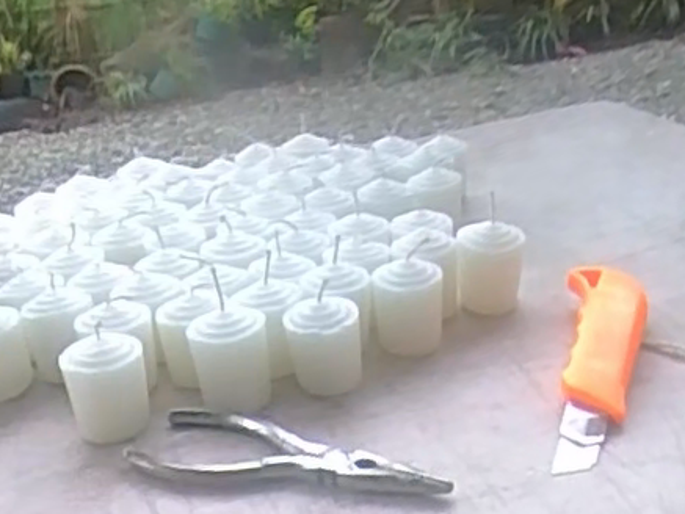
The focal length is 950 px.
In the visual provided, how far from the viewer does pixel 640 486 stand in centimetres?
39.0

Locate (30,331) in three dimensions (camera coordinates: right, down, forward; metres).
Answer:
(-0.162, 0.039, 0.496)

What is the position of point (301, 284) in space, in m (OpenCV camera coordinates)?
(-0.022, 0.015, 0.507)

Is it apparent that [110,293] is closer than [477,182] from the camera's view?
Yes

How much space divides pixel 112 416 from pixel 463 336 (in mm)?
196

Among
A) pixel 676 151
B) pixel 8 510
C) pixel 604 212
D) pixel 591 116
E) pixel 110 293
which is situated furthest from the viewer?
pixel 591 116

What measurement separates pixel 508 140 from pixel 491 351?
1.320ft

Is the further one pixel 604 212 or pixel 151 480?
pixel 604 212

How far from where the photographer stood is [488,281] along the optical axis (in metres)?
0.543

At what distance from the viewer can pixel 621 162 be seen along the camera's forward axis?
30.91 inches

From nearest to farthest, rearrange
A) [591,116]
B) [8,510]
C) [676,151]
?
[8,510] < [676,151] < [591,116]

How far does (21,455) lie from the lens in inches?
17.93

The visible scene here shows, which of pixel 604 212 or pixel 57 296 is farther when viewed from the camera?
pixel 604 212

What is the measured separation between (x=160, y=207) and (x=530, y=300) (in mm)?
248

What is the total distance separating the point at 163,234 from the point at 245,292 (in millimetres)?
110

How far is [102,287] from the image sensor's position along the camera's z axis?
53.1 cm

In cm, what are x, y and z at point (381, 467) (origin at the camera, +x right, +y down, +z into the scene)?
(1.7, 9.0, 40.5)

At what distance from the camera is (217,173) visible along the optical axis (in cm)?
71.1

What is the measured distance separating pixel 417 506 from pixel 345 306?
0.120m

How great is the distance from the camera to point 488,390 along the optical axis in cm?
46.7

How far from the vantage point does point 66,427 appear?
0.470 meters

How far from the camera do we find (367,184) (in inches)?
26.33

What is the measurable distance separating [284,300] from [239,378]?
4.7 cm
